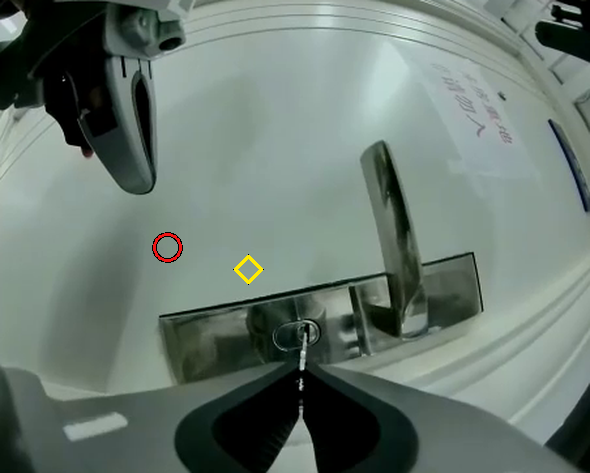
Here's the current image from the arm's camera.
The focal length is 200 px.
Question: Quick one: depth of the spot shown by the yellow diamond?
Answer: 0.174 meters.

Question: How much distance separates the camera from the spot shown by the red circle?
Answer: 0.178 meters.

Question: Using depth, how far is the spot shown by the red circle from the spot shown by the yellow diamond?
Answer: 0.086 meters.

